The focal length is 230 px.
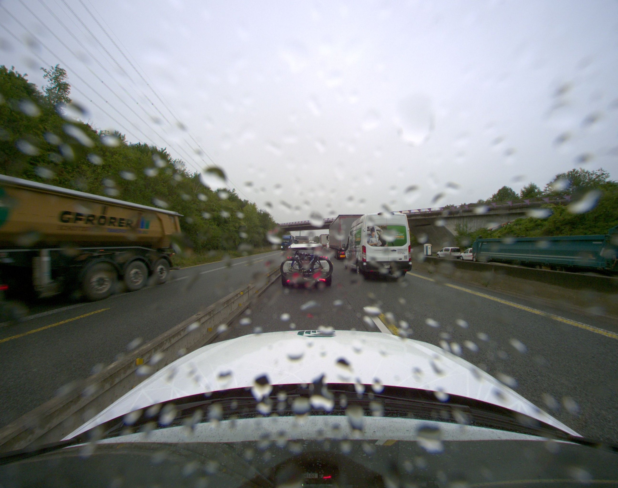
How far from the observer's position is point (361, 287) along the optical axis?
8655 mm

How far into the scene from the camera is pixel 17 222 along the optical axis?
482 centimetres

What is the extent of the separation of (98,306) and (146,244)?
376cm

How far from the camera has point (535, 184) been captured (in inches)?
2019

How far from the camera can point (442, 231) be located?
171ft

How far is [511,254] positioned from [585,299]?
698cm

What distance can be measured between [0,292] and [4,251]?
871 mm

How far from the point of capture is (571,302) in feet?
17.6

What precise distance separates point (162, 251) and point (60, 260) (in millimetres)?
3893

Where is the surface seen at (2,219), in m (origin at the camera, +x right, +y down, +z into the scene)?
(-6.06, -0.45, 4.50)

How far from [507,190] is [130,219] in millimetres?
71638

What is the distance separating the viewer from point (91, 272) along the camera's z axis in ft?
21.9

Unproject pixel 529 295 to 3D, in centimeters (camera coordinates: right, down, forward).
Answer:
(599, 144, 640)

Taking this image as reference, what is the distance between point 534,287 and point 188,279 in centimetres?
1227

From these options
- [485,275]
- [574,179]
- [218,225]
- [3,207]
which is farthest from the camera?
[574,179]

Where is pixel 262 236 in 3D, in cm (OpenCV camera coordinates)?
(-1287, -163, 5800)

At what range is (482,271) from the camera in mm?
8440

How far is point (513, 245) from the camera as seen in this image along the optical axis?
11036 mm

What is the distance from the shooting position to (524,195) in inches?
2034

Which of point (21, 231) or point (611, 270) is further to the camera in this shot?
point (611, 270)

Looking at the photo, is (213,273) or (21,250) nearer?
(21,250)

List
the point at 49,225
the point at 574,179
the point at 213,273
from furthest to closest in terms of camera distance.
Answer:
the point at 574,179 → the point at 213,273 → the point at 49,225

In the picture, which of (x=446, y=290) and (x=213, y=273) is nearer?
(x=446, y=290)
